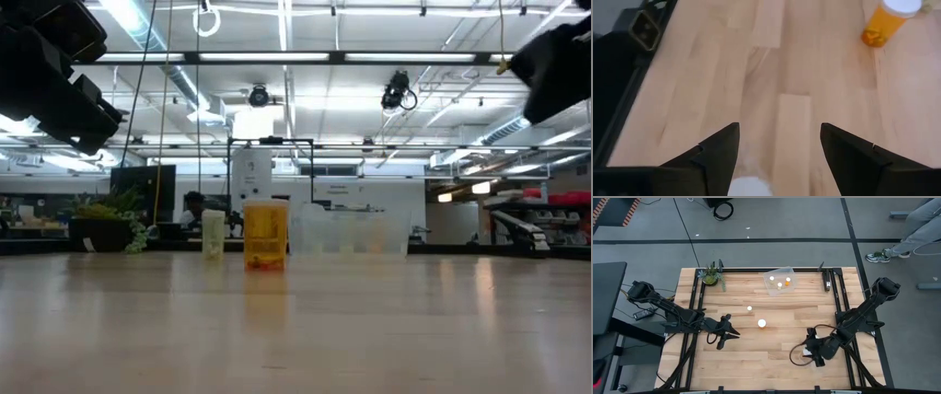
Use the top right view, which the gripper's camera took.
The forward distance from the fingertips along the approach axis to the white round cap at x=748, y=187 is 2.1 in.
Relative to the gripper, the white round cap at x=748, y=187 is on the left.
